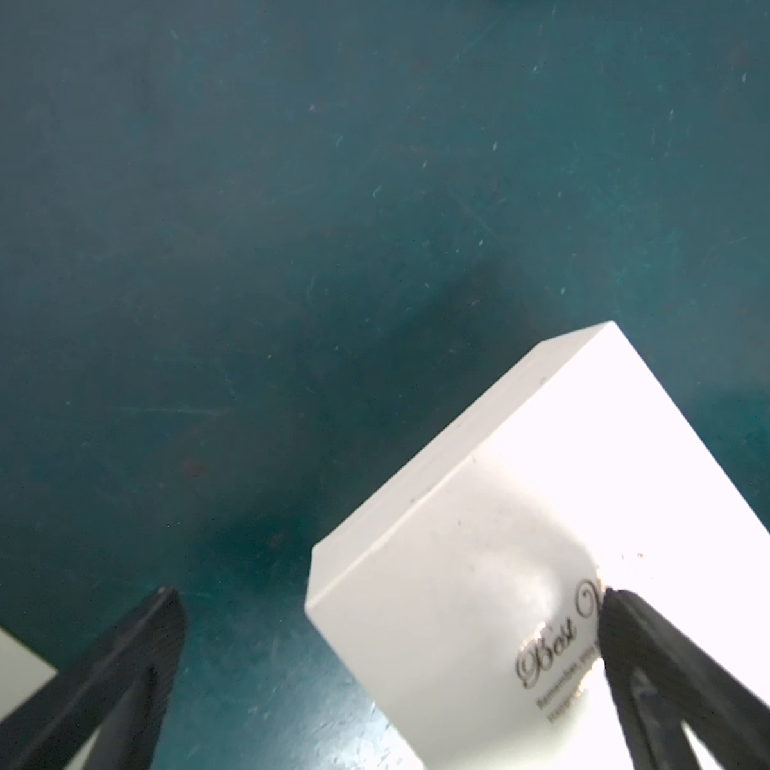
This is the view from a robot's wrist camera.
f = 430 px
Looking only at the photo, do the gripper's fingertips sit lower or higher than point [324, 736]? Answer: higher
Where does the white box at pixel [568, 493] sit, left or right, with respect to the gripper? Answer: right
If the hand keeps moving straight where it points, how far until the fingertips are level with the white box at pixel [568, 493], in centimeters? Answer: about 0.9 centimeters
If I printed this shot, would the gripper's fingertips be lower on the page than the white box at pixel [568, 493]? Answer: yes
